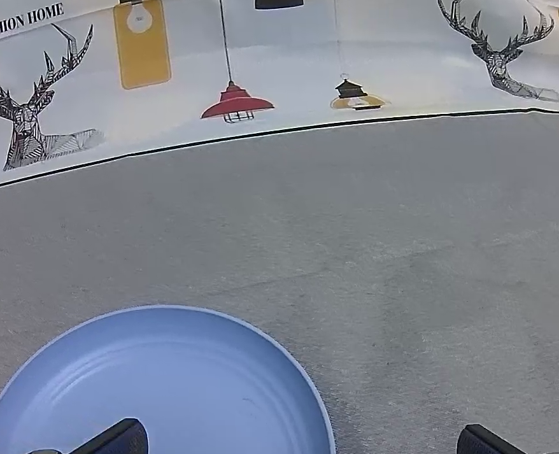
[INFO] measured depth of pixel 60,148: 49.5cm
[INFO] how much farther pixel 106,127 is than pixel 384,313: 21.5cm
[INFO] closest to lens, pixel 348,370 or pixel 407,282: pixel 348,370
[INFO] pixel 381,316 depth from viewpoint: 29.8cm
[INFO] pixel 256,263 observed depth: 34.2cm
